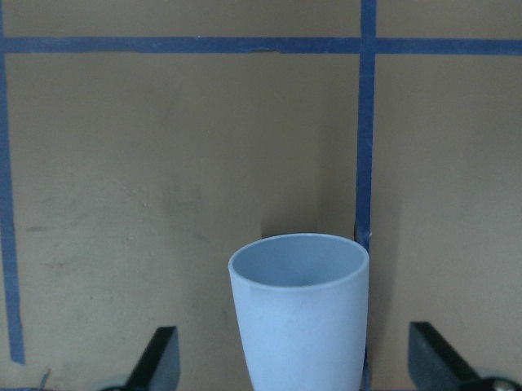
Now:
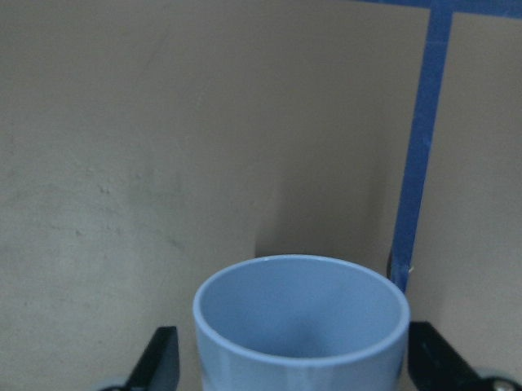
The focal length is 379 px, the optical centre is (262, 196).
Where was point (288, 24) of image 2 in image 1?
[264, 74]
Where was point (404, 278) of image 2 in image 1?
[366, 240]
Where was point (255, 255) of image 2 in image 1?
[262, 236]
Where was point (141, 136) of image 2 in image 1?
[168, 163]
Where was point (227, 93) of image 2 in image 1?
[226, 125]
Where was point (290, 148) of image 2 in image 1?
[276, 159]
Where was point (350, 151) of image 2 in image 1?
[317, 156]
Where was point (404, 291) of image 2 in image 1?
[368, 249]
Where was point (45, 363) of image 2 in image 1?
[111, 341]
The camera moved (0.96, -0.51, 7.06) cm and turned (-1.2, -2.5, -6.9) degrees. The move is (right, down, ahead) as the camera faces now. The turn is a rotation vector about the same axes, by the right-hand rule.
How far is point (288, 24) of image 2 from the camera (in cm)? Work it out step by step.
Match in image 1: (264, 74)
Lens distortion: small
With the camera's turn undone = (264, 74) rotated by (1.2, 2.5, 6.9) degrees = (296, 67)
Parallax in y = 67 - 24 = 43 px
Pixels from centre = 67 - 196 = -129 px
Depth = (focal length * move down - pixels from centre * move ahead) / parallax = (379 * (-0.51) - (-129) * 7.06) / 43 = (-193.29 - (-910.74)) / 43 = 717.45 / 43 = 16.7 cm
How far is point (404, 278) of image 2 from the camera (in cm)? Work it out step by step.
Match in image 1: (366, 240)
Lens distortion: small
With the camera's turn undone = (366, 240) rotated by (1.2, 2.5, 6.9) degrees = (378, 246)
Parallax in y = 246 - 278 = -32 px
Pixels from centre = 246 - 196 = 50 px
Depth = (focal length * move down - pixels from centre * move ahead) / parallax = (379 * (-0.51) - 50 * 7.06) / (-32) = (-193.29 - 353) / (-32) = -546.29 / (-32) = 17.1 cm
